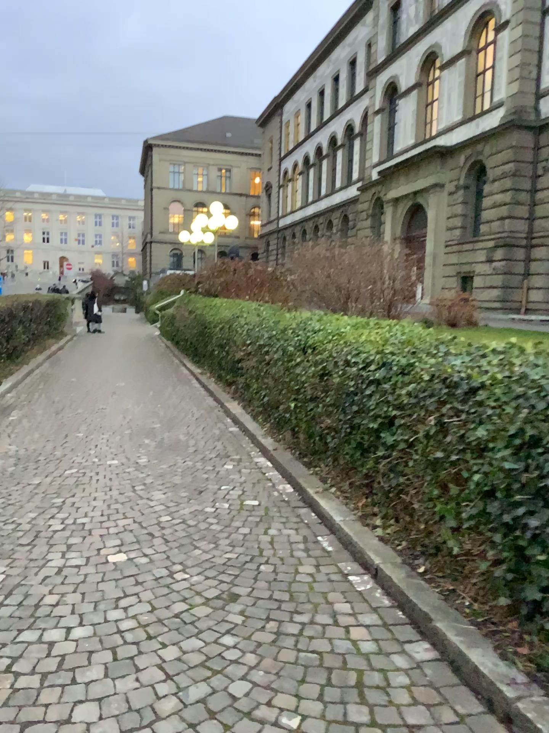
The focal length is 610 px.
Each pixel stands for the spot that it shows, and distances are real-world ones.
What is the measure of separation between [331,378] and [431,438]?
5.02 feet

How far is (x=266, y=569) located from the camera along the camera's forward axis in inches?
129

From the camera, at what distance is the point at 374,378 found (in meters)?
4.30

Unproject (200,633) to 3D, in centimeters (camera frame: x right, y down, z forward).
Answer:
(-32, 120, 265)

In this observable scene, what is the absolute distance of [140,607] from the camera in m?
2.86

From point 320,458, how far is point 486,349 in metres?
1.70

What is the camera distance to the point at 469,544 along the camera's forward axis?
9.67ft

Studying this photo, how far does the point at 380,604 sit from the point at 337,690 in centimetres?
69

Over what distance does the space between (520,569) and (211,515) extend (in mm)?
2078

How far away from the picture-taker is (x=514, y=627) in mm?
2535

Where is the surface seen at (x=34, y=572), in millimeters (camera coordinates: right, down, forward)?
(-1276, 1142, 3229)

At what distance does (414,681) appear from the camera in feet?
7.72

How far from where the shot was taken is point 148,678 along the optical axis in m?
2.34

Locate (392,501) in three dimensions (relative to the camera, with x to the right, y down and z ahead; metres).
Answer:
(0.74, 0.89, 3.76)

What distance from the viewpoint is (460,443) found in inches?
124

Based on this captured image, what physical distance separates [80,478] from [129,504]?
0.78 m

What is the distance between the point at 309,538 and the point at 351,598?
772mm

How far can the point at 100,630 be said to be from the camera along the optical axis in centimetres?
266
